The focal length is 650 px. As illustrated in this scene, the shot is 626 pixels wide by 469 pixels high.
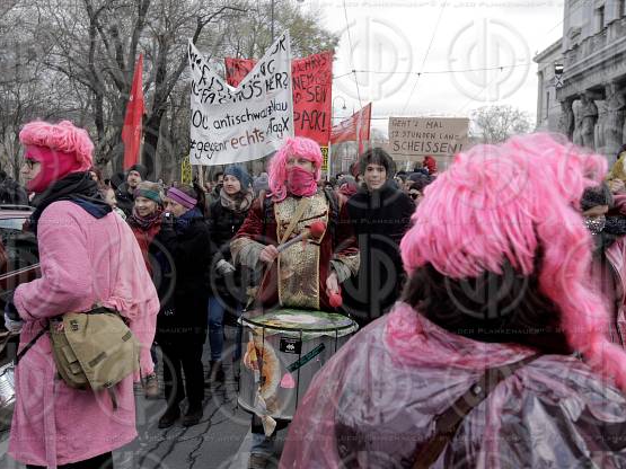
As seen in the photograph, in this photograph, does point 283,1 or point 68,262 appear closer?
point 68,262

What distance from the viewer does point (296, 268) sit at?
12.1 feet

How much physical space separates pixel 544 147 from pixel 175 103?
2248 centimetres

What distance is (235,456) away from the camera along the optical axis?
4.12m

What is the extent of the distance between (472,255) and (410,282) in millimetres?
193

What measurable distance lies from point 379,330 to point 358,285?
3.09 metres

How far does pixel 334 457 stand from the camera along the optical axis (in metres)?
1.25

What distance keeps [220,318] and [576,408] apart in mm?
5007

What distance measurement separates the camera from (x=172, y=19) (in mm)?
19005

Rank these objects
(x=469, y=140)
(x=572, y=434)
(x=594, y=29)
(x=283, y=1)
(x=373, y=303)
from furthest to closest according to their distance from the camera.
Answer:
(x=594, y=29) > (x=283, y=1) > (x=373, y=303) > (x=469, y=140) > (x=572, y=434)

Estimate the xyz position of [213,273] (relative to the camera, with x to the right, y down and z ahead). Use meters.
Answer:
(-0.82, 0.32, 5.39)

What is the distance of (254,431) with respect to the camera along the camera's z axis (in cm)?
358

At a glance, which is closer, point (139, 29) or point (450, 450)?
point (450, 450)

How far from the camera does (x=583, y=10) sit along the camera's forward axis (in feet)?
125

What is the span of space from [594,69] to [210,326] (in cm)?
3098

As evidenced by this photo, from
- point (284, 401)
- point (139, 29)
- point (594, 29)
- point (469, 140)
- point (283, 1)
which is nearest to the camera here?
point (469, 140)

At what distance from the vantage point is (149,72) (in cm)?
2072

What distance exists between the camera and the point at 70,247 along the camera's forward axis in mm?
2502

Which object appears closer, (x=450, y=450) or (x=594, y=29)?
(x=450, y=450)

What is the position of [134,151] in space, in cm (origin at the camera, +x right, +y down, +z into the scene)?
(-216, -101, 790)

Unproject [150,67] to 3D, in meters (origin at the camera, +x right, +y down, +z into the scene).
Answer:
(-5.14, -5.30, 20.61)

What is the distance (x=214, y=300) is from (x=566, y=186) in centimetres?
490

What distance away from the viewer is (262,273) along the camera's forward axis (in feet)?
12.7
